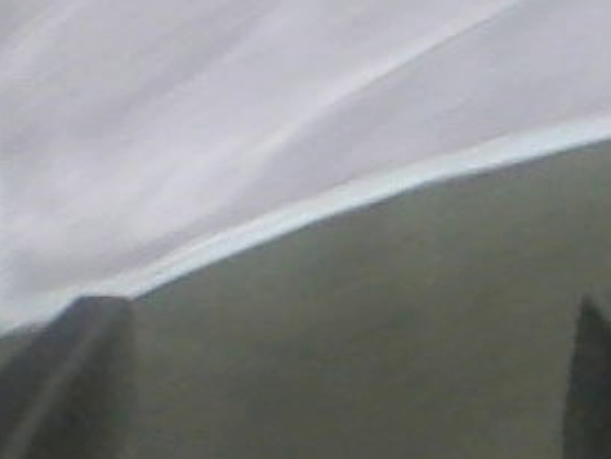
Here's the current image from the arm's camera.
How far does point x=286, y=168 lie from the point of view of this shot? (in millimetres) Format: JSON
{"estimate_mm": 208}
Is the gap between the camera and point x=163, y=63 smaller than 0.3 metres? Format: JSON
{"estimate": true}
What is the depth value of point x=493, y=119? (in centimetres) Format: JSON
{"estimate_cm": 22.8}
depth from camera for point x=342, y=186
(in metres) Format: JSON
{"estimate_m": 0.213}
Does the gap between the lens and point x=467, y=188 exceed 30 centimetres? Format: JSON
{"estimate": false}
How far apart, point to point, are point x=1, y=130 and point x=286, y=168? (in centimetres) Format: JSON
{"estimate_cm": 5.2}
